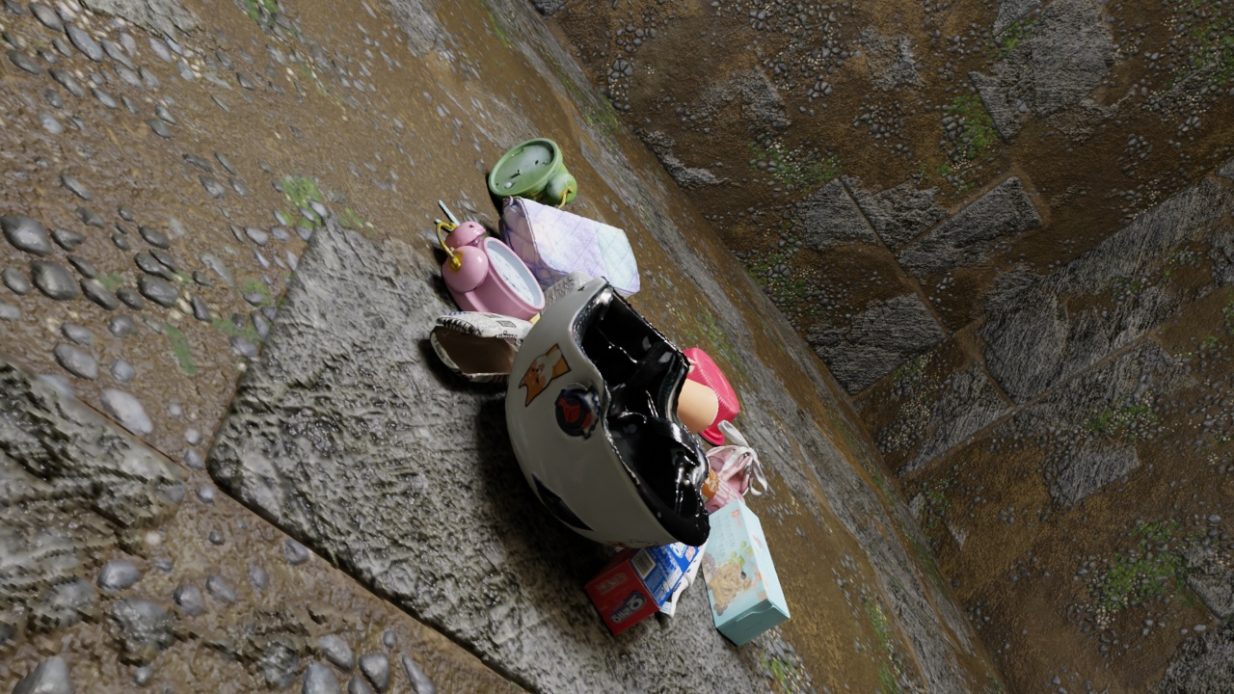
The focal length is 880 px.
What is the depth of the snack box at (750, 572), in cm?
108.4
